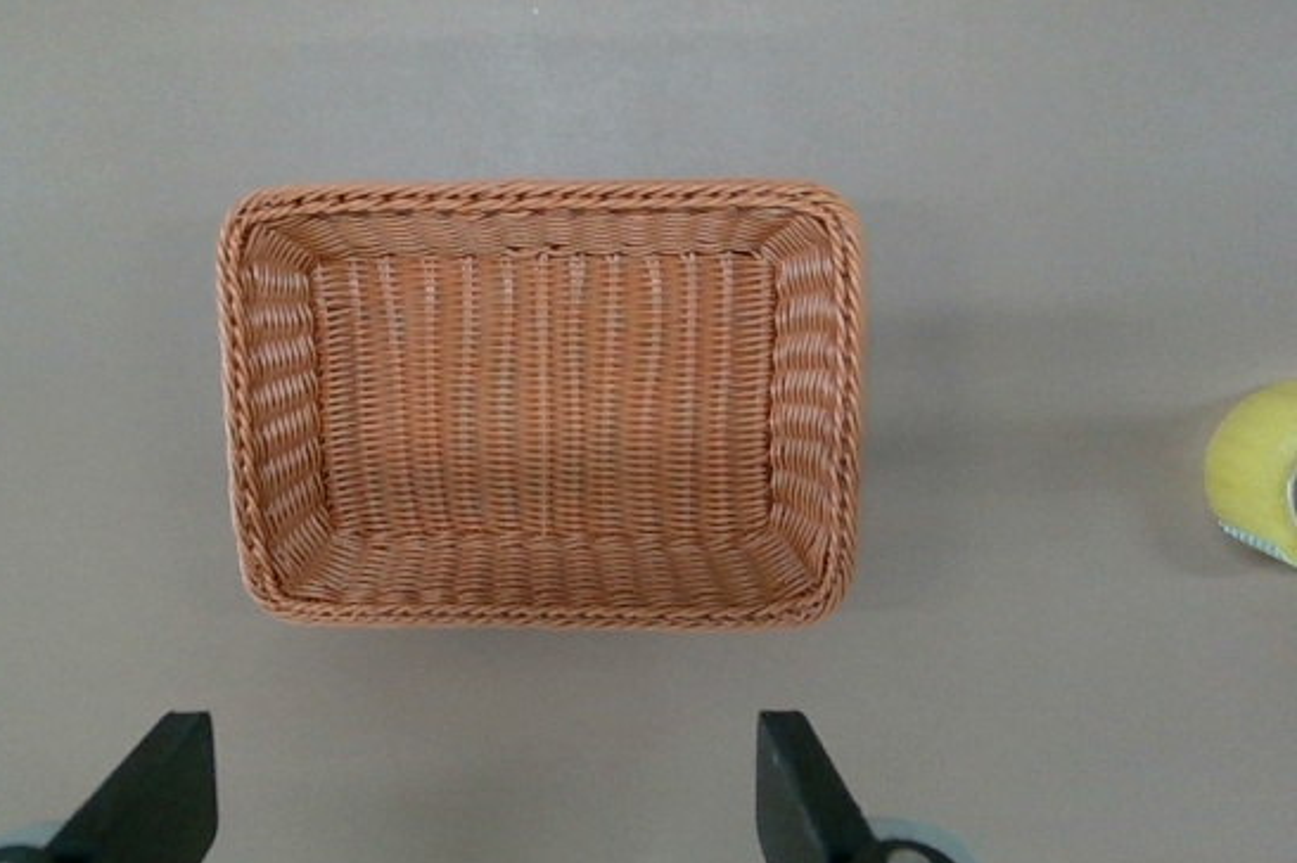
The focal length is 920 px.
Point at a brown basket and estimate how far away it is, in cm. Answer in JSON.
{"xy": [556, 404], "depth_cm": 55.8}
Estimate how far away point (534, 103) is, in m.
0.534
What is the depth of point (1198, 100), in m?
0.518
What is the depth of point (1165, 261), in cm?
53.2
